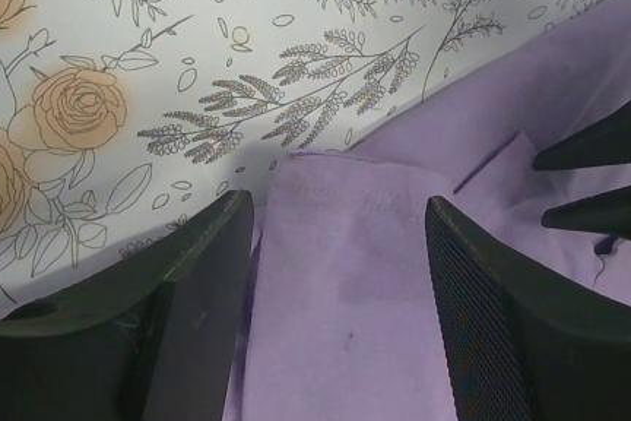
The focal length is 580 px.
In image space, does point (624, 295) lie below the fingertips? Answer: yes
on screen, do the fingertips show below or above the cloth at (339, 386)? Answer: above
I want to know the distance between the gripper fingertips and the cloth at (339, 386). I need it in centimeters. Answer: 12.0
